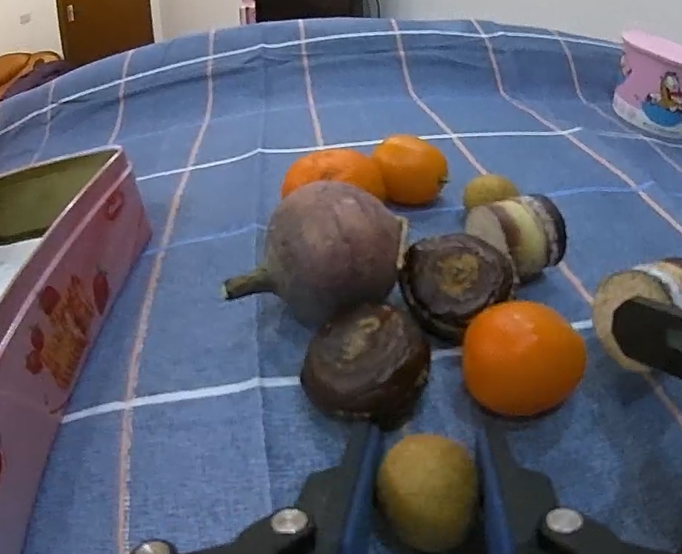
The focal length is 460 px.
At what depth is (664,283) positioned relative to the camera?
107 mm

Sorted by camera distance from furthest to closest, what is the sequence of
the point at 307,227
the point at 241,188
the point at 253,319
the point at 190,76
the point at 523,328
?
the point at 190,76 → the point at 241,188 → the point at 253,319 → the point at 307,227 → the point at 523,328

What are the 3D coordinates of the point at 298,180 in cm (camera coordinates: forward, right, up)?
(19.2, -1.9, 4.1)

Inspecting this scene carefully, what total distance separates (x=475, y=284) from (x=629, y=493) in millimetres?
82

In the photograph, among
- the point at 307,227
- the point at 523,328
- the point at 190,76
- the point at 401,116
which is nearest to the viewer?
the point at 523,328

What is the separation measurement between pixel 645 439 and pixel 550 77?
0.394 meters

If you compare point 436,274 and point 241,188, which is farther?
point 241,188

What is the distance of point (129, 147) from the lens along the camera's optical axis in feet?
1.080

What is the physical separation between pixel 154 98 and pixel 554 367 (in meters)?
0.401

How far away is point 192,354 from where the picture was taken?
0.154 meters

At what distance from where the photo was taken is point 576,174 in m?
0.246

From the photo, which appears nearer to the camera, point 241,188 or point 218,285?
point 218,285

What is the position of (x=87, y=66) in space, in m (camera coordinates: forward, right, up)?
(0.389, -0.275, 0.221)

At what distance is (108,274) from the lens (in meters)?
0.180

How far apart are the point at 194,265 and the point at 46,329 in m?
0.075

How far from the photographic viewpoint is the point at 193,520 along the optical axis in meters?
0.107

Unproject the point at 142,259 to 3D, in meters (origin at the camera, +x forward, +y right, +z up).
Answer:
(0.206, -0.096, 0.010)

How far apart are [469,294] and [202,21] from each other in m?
3.461

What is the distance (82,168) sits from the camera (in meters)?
0.207

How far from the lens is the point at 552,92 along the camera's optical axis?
388 millimetres

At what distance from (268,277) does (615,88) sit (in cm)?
44.4

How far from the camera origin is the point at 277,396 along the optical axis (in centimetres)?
13.8

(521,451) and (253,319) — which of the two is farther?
(253,319)
